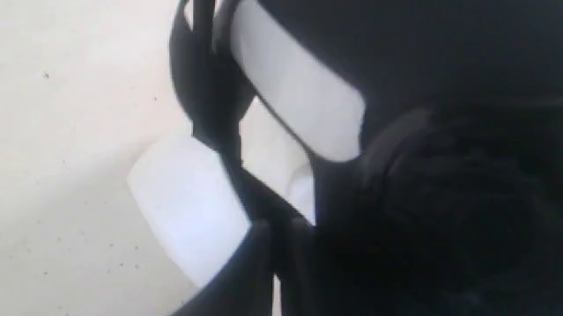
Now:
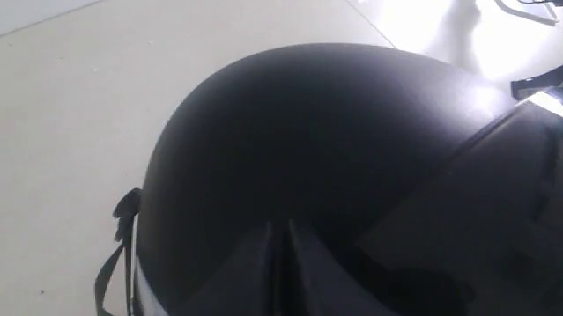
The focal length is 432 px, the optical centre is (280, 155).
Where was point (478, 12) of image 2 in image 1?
out of view
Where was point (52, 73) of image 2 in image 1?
out of view
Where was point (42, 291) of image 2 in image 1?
[48, 70]
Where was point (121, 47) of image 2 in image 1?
out of view
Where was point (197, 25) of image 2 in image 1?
out of view
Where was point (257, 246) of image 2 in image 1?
on the gripper
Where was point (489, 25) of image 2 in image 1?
out of view
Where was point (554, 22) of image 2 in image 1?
out of view
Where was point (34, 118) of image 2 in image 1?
out of view
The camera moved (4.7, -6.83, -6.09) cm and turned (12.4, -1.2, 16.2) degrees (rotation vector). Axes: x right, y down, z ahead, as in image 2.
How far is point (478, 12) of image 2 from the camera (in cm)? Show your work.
In image 1: out of view, so can't triangulate
Estimated depth ≈ 106.8 cm
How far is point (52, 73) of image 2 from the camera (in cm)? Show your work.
In image 1: out of view, so can't triangulate
Estimated depth ≈ 52.9 cm
